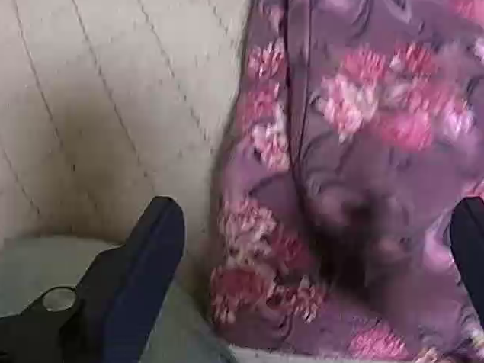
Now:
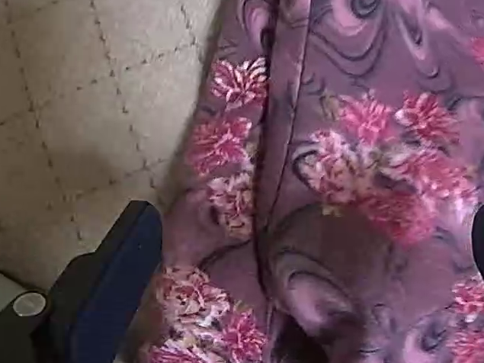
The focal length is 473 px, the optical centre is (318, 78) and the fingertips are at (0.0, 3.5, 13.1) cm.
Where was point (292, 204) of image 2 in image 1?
[313, 134]
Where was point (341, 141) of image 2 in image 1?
[346, 83]
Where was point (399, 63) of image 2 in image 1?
[387, 24]
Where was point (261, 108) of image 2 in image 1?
[284, 75]
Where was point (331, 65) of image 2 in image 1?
[330, 32]
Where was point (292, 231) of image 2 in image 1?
[316, 154]
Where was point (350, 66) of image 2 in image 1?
[346, 30]
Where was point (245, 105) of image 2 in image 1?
[272, 74]
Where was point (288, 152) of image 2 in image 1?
[306, 98]
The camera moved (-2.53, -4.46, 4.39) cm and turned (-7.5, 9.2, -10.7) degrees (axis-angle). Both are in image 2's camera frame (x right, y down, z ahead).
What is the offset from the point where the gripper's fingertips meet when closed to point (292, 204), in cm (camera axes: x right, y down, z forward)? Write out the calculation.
Same point in image 1: (313, 134)
Lens distortion: small
With the camera's turn undone = (313, 134) rotated by (7.5, -9.2, 10.7) degrees = (232, 63)
Parallax in y = 63 - 204 = -141 px
Pixels from centre = 63 - 78 = -15 px
Depth = (focal length * move down - pixels from centre * move ahead) / parallax = (473 * (-4.46) - (-15) * 4.39) / (-141) = (-2109.58 - (-65.85)) / (-141) = -2043.73 / (-141) = 14.5 cm
Right of the camera = (x - centre x) * depth / focal length = (292 - 318) * 14.5 / 473 = -0.8 cm
Down from the camera = (y - centre y) * depth / focal length = (204 - 78) * 14.5 / 473 = 3.9 cm
Offset = (right, down, depth) - fingertips = (-0.8, 3.9, 14.5) - (0.0, 3.5, 13.1) = (-0.8, 0.4, 1.4) cm
Between the fingers? maybe
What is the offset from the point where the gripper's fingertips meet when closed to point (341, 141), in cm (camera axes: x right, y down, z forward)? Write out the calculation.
Same point in image 1: (346, 83)
Lens distortion: small
With the camera's turn undone = (346, 83) rotated by (7.5, -9.2, 10.7) degrees = (275, 19)
Parallax in y = 19 - 141 = -122 px
Pixels from centre = 19 - 78 = -59 px
Depth = (focal length * move down - pixels from centre * move ahead) / parallax = (473 * (-4.46) - (-59) * 4.39) / (-122) = (-2109.58 - (-259.01)) / (-122) = -1850.57 / (-122) = 15.2 cm
Right of the camera = (x - centre x) * depth / focal length = (341 - 318) * 15.2 / 473 = 0.7 cm
Down from the camera = (y - centre y) * depth / focal length = (141 - 78) * 15.2 / 473 = 2.0 cm
Offset = (right, down, depth) - fingertips = (0.7, 2.0, 15.2) - (0.0, 3.5, 13.1) = (0.7, -1.5, 2.1) cm
Between the fingers? no
